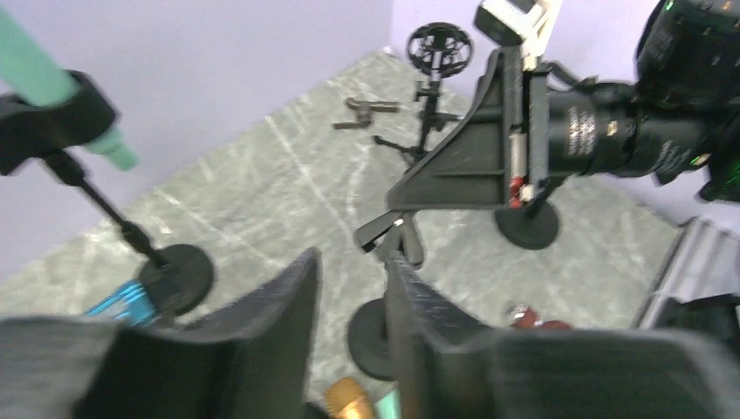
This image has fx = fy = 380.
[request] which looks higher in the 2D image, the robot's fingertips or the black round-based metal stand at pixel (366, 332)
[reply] the robot's fingertips
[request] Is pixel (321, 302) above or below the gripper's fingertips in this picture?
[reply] below
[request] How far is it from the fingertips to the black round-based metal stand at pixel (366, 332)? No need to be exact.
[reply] 15 inches
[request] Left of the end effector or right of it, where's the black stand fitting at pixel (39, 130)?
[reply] left
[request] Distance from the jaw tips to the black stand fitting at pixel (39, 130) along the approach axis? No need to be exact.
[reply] 6 inches
